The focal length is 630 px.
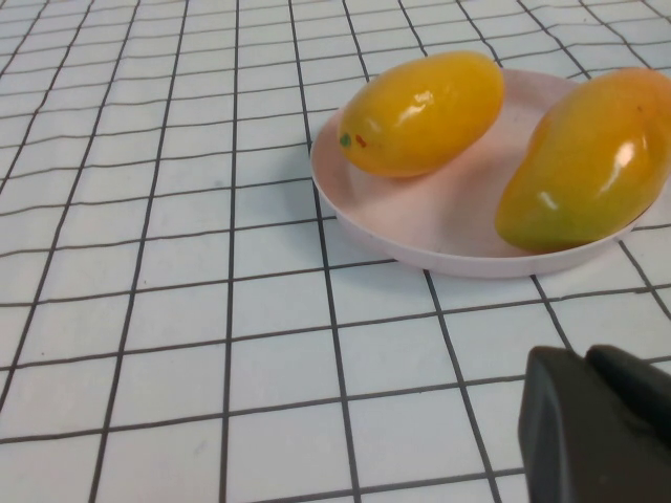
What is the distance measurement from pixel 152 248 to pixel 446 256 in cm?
15.9

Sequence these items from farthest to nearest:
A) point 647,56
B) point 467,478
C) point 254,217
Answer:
point 647,56, point 254,217, point 467,478

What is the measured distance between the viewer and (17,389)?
280 mm

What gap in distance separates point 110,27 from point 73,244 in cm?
31.8

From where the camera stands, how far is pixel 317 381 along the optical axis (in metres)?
0.266

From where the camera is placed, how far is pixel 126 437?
0.255 metres

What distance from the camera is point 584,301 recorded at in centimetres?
28.4

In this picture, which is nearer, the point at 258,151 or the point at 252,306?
the point at 252,306

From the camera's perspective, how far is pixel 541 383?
10.1 cm

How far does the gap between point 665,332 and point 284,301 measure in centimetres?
16.6

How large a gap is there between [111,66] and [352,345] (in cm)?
36.7

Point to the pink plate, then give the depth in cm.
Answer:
(420, 224), 33.3 cm

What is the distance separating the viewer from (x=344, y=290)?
0.304m

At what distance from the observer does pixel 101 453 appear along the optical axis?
0.251 meters

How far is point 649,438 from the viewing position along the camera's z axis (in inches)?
3.17

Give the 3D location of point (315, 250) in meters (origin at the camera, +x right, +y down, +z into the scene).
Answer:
(-0.009, -0.005, 0.328)

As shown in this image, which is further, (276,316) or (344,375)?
(276,316)

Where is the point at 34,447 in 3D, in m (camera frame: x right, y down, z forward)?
(-0.119, 0.076, 0.257)
